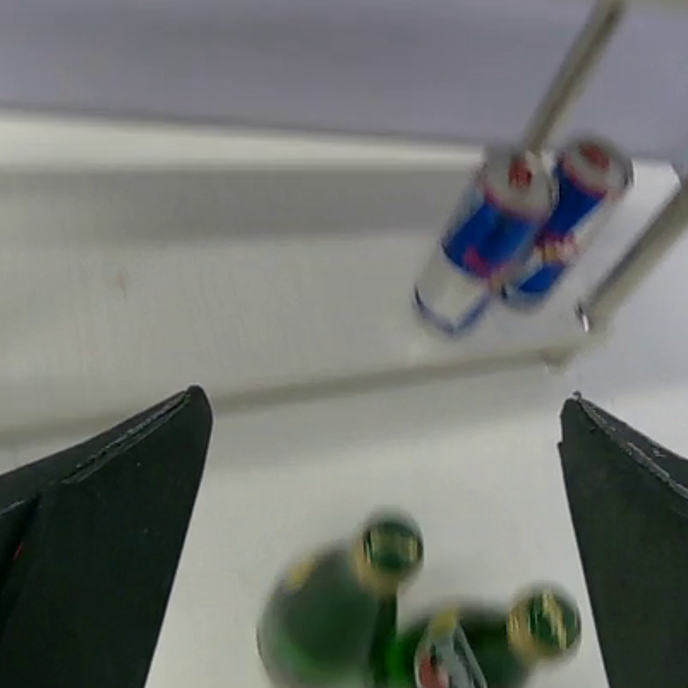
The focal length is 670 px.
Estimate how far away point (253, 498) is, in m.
0.446
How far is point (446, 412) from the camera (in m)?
0.535
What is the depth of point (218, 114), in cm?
63.1
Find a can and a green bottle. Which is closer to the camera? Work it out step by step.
Can: at (508, 198), depth ≈ 39.9 cm
Green bottle: at (452, 676), depth ≈ 30.2 cm
Compare the depths: 30.2 < 39.9
Closer: green bottle
